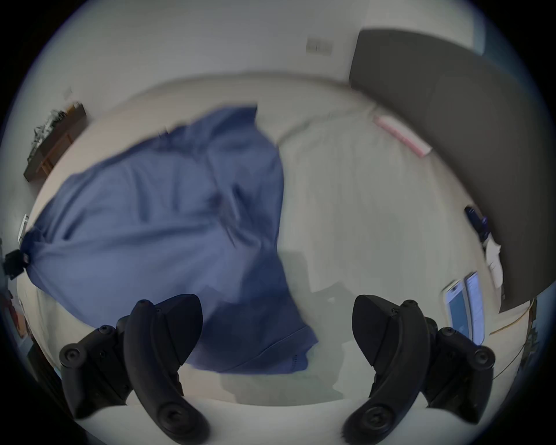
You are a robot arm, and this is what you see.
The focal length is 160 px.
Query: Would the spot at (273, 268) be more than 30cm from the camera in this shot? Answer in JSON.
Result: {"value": false}
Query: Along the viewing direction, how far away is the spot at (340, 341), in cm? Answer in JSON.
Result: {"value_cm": 12}
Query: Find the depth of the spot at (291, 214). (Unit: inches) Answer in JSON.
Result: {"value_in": 8}
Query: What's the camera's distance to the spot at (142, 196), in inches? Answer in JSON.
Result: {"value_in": 8}
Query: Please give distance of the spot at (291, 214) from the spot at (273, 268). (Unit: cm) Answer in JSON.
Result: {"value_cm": 7}
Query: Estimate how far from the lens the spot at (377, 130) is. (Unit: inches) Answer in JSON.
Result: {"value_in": 15}
